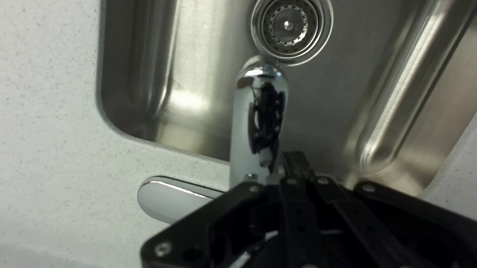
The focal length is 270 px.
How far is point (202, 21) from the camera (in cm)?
40.3
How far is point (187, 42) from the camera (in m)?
0.41
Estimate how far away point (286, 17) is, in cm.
40.3
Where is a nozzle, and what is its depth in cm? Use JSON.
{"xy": [243, 119], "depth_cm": 13.4}
